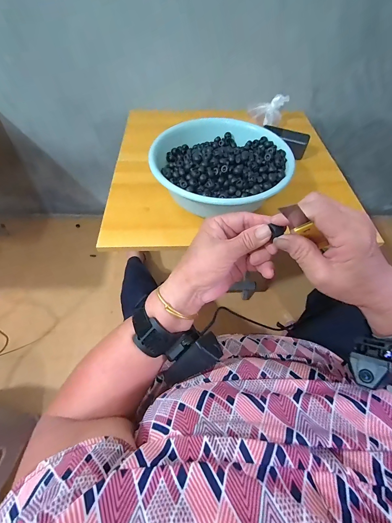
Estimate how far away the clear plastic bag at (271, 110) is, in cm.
72.4
